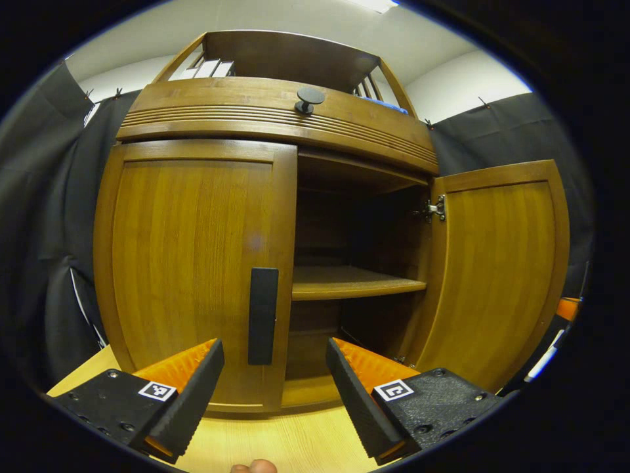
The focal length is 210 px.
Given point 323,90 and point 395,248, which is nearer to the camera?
point 323,90

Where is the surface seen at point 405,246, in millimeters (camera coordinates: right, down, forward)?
(197, 24, 427)

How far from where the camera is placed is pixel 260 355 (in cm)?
21.1

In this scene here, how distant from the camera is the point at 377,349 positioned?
0.459 metres

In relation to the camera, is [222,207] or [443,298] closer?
[222,207]

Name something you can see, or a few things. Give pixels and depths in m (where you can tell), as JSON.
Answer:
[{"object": "round black knob", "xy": [310, 98], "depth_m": 0.227}, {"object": "wooden shoe cabinet", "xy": [265, 108], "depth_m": 0.242}, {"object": "black vertical handle", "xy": [263, 315], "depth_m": 0.214}, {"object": "inner shelf", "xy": [350, 284]}]

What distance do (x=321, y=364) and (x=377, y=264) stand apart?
1.084 feet

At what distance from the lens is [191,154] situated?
0.214m

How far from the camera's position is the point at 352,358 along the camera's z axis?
0.373 feet

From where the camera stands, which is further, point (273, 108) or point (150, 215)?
point (273, 108)

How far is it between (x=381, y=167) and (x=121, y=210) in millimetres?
393

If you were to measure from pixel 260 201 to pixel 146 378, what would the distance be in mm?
234

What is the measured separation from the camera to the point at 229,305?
23.6cm

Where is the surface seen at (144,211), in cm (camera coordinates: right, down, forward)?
(-21.1, -3.8, 19.7)

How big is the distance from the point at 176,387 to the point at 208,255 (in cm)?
19.1

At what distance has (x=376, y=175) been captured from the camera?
0.350 meters

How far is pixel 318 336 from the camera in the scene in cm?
63.8

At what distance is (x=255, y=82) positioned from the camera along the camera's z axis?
24.0 cm
